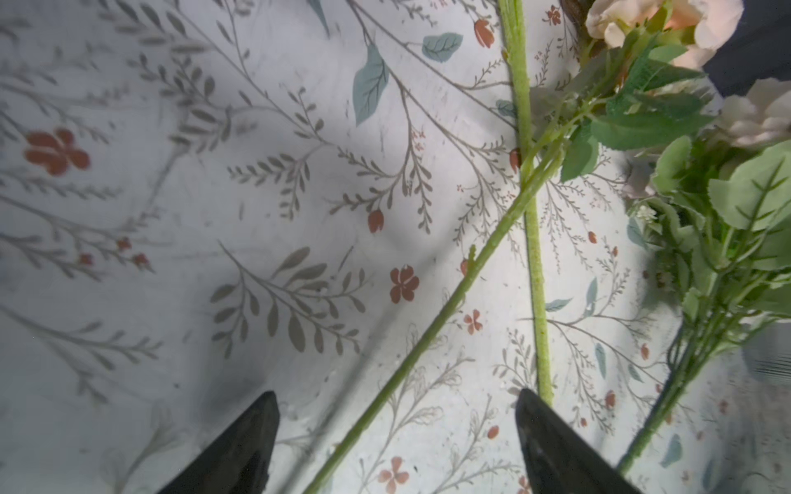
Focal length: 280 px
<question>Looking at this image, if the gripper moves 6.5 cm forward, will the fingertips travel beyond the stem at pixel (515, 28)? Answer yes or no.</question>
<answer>no</answer>
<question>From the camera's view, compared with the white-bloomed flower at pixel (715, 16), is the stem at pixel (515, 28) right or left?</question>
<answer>left</answer>
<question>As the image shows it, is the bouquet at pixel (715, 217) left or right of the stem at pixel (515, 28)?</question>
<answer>right</answer>
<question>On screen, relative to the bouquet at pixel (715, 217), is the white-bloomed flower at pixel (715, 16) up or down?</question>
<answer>up</answer>
